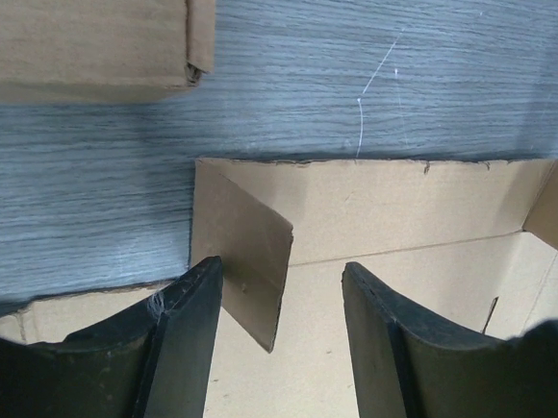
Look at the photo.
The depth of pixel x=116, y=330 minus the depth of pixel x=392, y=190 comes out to -0.132 metres.
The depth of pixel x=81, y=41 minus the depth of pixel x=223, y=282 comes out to -0.076 metres.
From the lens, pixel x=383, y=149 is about 0.197 metres away.
